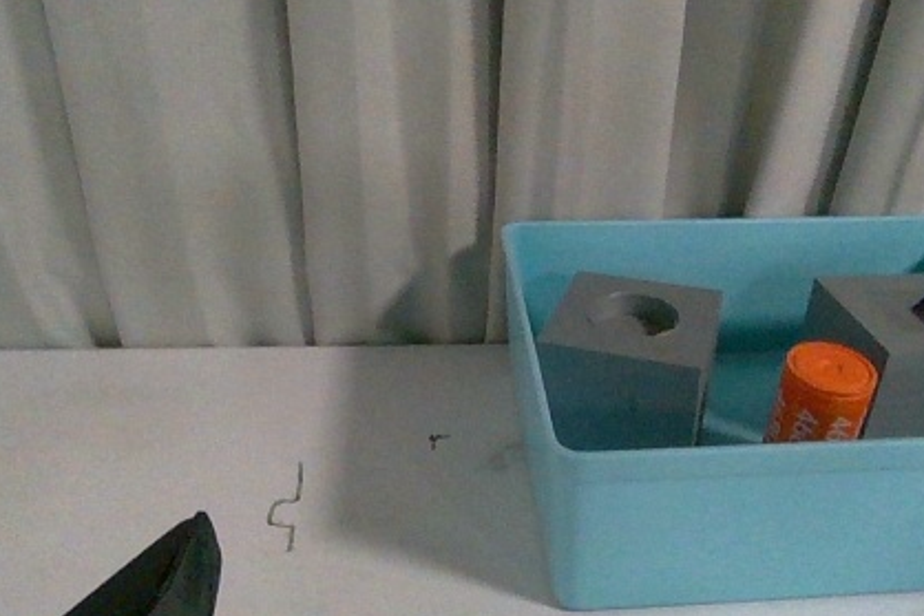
- end effector advance needed to reach the box at pixel (834, 517): 9in.
- sideways alignment to the box at pixel (834, 517): 6in to the right.
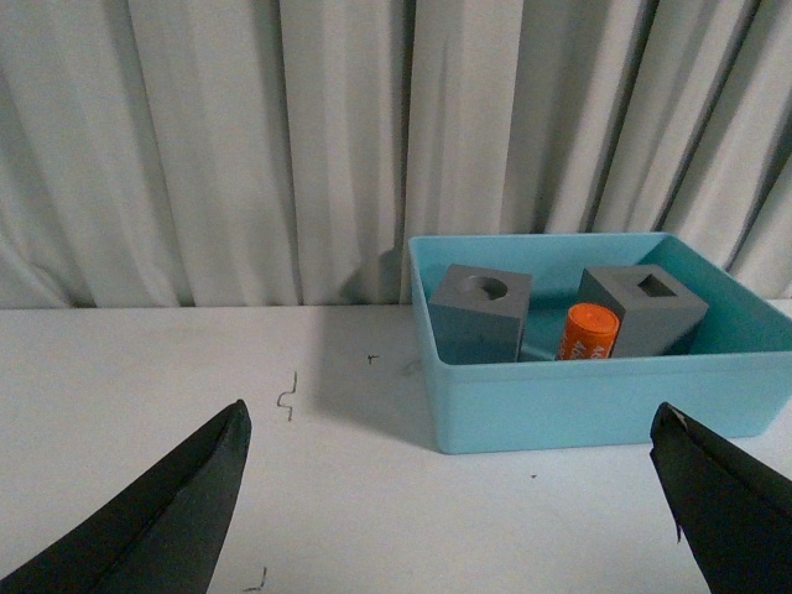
- end effector advance needed to reach the box at pixel (569, 401): 9in.
- sideways alignment to the box at pixel (569, 401): 5in to the right.
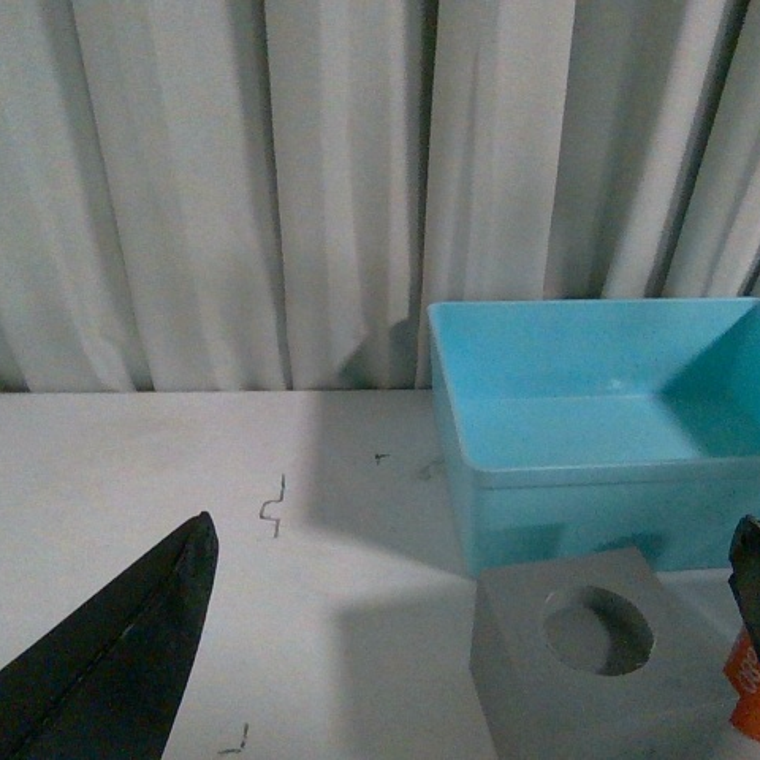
- end effector advance needed to reach the round-recess cube at pixel (592, 665): 4in.
- sideways alignment to the round-recess cube at pixel (592, 665): 3in to the right.
